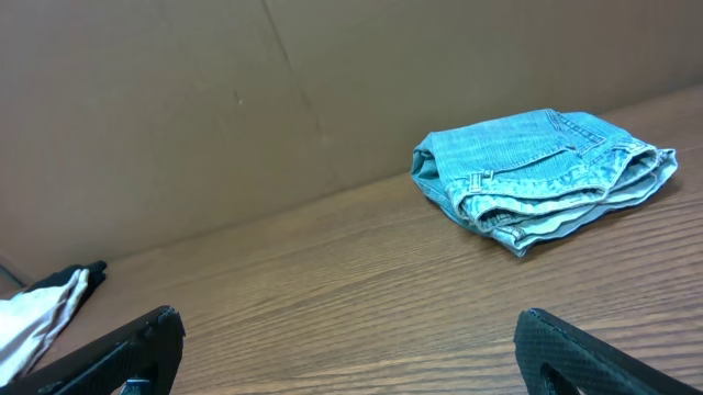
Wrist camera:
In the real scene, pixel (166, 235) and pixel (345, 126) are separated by forty-five centimetres, point to point.
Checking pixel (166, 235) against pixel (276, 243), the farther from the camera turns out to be pixel (166, 235).
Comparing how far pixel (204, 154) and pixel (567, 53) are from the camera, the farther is pixel (204, 154).
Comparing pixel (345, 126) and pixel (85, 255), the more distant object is pixel (85, 255).
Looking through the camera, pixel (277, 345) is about thirty-seven centimetres away.
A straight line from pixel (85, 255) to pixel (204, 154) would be forty-two centimetres long.
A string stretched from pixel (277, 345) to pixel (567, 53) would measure fifty-six centimetres.
